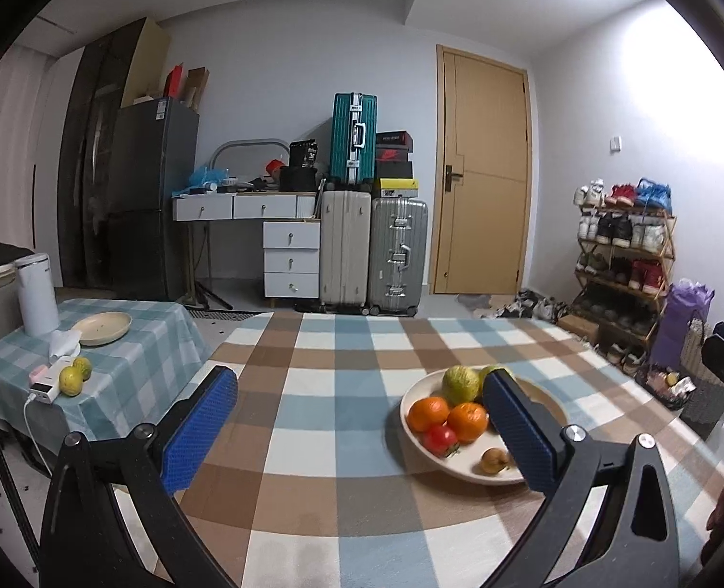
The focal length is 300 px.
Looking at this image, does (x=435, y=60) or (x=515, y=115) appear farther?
(x=515, y=115)

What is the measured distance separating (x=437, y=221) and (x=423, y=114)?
0.88 m

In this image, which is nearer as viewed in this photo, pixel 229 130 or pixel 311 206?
pixel 311 206

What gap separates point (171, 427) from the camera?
2.55 inches

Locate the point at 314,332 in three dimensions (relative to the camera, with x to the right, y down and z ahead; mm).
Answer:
(-83, 68, 514)

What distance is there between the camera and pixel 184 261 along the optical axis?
178.6 cm

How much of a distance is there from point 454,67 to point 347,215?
1.71 metres

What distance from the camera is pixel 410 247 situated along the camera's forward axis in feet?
5.75

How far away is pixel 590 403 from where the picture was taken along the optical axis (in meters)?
0.30

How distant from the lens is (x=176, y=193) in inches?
60.57

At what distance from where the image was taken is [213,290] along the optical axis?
6.663ft

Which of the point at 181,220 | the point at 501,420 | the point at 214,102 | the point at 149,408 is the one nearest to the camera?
the point at 501,420

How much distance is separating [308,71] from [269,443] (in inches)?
95.30

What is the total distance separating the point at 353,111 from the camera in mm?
1539

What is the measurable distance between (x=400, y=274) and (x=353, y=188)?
1.936 ft

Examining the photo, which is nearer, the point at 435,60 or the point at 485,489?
the point at 485,489

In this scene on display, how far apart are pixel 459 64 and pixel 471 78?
0.16 m

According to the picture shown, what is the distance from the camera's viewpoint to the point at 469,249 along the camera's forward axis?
2.35 m

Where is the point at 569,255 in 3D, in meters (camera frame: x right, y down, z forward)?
(1.618, -0.284, 1.872)

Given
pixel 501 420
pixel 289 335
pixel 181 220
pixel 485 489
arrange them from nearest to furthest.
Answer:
pixel 501 420, pixel 485 489, pixel 289 335, pixel 181 220

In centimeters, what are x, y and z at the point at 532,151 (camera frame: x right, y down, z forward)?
(155.4, -127.9, 212.6)

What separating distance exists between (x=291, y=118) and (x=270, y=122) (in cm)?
16.3

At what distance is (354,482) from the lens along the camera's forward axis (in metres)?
0.21
